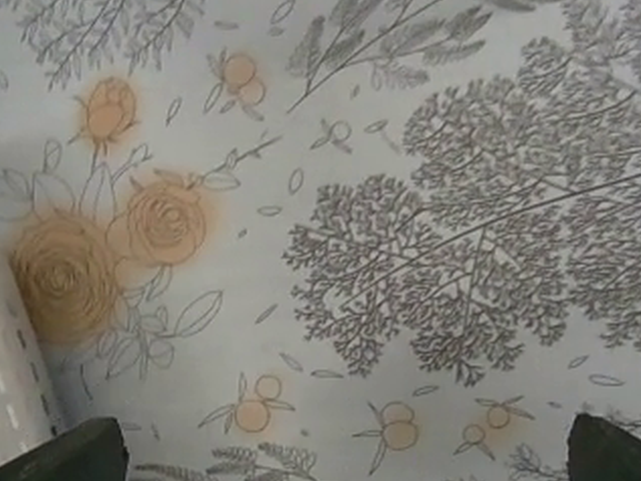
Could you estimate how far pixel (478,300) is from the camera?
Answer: ~23.2 cm
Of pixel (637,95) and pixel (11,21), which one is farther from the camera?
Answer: pixel (11,21)
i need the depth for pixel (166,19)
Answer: ~25.4 cm
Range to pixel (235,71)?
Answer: ~24.9 cm
